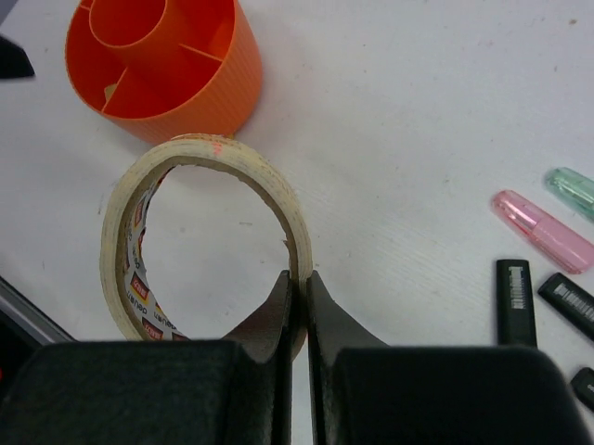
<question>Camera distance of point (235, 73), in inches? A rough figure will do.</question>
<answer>11 in</answer>
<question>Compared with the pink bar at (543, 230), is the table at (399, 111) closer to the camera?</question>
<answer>no</answer>
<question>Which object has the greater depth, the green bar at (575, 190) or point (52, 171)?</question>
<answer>point (52, 171)</answer>
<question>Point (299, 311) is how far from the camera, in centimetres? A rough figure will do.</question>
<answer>13 cm</answer>
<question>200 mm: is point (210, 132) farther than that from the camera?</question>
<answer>yes</answer>
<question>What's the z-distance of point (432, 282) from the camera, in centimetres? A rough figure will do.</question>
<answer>30 cm</answer>
